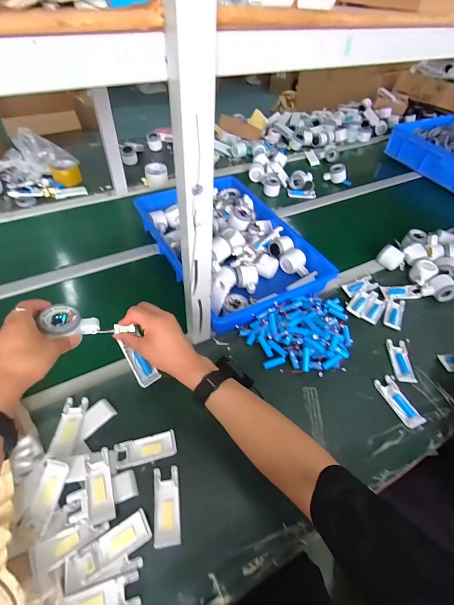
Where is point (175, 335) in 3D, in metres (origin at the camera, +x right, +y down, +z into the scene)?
(-0.078, 0.050, 0.461)

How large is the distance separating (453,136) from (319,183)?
630 mm

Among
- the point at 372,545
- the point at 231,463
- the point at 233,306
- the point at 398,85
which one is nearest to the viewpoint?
the point at 372,545

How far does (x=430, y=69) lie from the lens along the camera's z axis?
6.265 ft

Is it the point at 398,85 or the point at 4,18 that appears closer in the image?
the point at 4,18

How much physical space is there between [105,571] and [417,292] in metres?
0.912

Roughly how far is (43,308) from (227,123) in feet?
4.709

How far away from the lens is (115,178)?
1.077m

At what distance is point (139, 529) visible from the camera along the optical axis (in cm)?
46.4

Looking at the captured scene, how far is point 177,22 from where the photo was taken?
0.905 feet

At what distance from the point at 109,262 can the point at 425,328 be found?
88.7 cm

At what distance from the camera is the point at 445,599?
0.889ft

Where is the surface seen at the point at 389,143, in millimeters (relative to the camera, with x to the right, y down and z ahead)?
(765, -750, 1426)

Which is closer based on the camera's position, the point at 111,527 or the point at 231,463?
the point at 111,527

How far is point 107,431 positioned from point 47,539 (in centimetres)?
17.1

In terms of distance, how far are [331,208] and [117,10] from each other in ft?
3.930

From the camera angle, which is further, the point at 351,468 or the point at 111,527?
the point at 351,468

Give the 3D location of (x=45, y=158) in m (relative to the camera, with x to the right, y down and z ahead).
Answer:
(-0.724, -0.577, 1.205)

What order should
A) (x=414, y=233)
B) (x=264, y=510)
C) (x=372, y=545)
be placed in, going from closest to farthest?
(x=372, y=545), (x=264, y=510), (x=414, y=233)

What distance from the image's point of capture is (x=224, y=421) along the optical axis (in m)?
0.435

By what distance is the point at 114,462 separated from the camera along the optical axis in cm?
52.6

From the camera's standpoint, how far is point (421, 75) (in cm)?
191.5

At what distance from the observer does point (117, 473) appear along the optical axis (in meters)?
0.520
